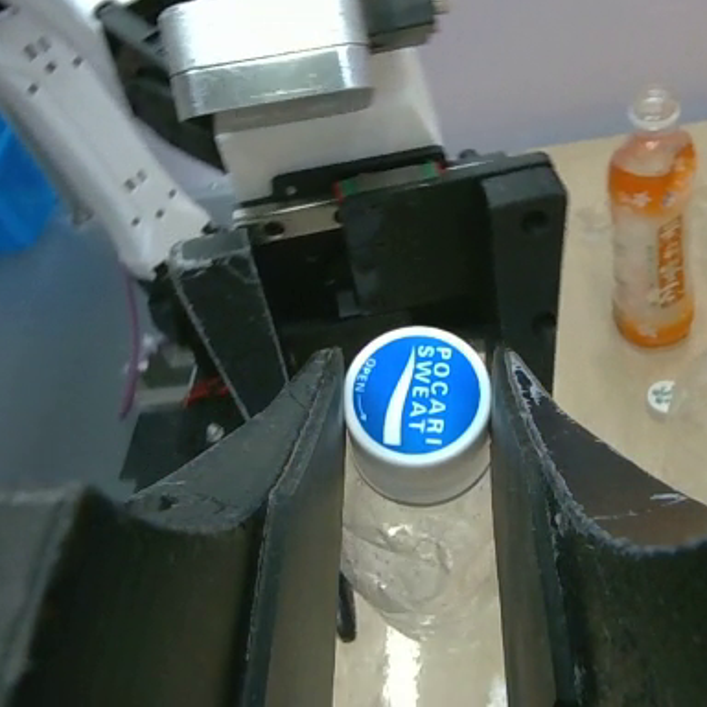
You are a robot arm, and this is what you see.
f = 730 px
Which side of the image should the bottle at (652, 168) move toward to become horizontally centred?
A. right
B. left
B
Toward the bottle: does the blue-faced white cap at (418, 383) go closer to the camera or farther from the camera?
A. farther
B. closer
A
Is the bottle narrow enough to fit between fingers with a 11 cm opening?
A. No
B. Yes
B
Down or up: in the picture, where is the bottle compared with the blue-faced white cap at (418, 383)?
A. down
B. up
B
